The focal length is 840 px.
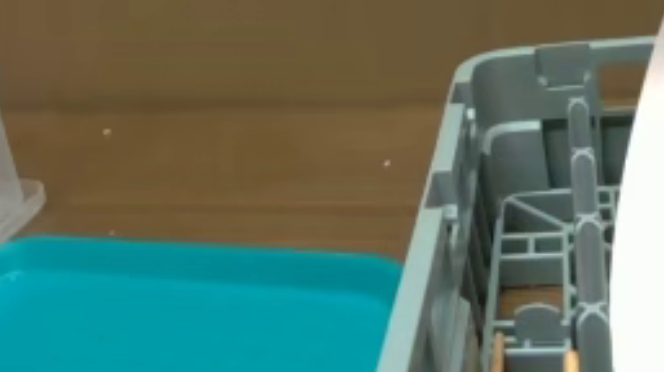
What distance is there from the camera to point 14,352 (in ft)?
1.529

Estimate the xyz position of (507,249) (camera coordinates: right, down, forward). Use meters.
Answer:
(0.093, 0.033, 0.436)

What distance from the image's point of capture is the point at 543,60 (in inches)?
17.18

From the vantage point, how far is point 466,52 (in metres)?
0.622

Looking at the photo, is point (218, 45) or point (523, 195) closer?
point (523, 195)

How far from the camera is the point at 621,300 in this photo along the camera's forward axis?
0.319m

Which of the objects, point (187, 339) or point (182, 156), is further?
point (182, 156)

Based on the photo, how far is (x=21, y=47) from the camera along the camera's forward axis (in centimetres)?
78.3

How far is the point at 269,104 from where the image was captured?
712mm

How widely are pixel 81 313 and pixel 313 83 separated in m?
0.280

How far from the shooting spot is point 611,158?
0.453 m

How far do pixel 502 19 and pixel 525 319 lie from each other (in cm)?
29.8

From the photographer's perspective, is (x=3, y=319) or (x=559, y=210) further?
(x=3, y=319)

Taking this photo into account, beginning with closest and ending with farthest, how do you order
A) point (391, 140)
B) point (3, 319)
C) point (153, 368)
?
point (153, 368)
point (3, 319)
point (391, 140)

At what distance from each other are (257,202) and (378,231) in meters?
0.099

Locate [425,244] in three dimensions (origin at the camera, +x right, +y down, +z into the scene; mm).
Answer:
(33, 20, 294)

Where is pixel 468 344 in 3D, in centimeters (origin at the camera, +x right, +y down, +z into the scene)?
(5.4, 6.2, 32.8)

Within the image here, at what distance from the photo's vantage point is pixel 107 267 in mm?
517

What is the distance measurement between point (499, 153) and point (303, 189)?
16.2 cm

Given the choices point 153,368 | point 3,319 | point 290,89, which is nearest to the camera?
point 153,368

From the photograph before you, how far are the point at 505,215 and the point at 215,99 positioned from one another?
0.347 metres

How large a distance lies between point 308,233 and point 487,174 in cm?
12.7

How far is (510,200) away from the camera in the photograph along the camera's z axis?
45.9cm
